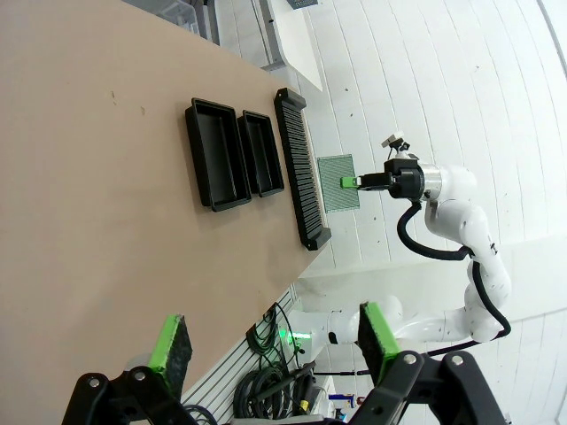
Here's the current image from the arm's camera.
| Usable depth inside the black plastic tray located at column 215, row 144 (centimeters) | 2.8 |
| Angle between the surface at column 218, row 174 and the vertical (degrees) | 89 |
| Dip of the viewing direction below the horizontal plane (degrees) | 22 |
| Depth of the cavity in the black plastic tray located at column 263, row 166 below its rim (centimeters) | 2.3 |
